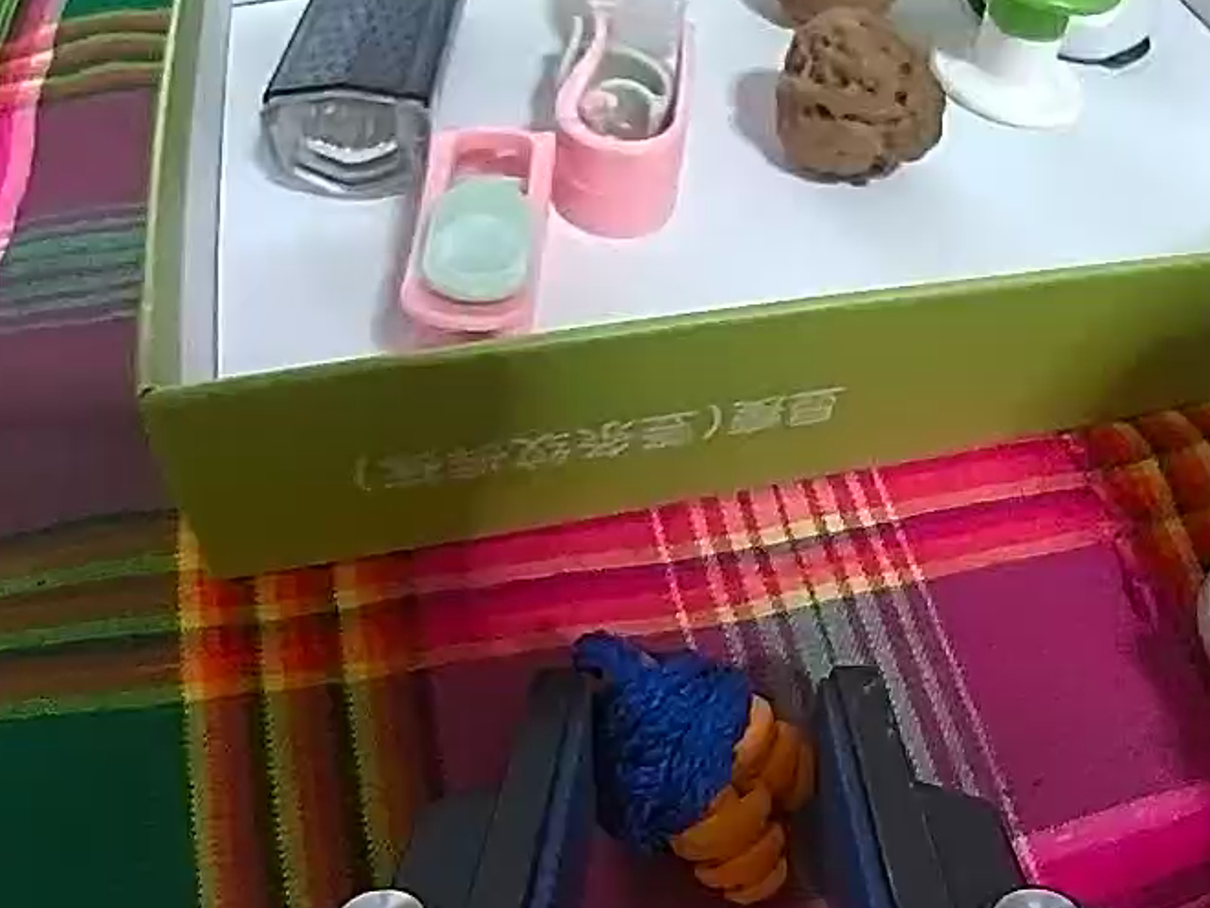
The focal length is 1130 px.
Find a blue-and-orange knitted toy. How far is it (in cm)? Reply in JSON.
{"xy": [697, 769], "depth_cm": 11.0}
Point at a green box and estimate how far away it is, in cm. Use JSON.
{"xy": [360, 454], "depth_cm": 12.2}
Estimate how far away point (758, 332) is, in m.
0.126
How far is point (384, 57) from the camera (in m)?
0.168
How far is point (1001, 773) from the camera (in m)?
0.130
